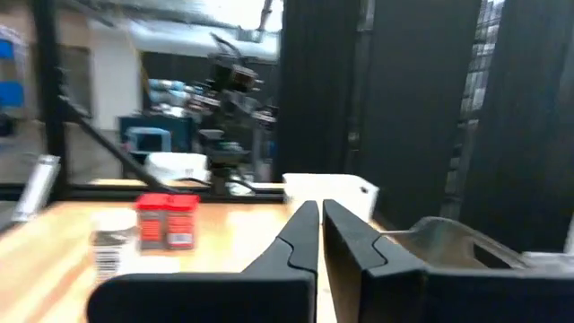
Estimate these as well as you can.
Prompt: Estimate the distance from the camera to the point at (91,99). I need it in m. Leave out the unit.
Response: 4.56

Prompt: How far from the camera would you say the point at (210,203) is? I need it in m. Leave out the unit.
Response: 0.74

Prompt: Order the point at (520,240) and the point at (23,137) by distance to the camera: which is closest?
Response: point at (520,240)

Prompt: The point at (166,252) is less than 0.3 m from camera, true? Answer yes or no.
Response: No.

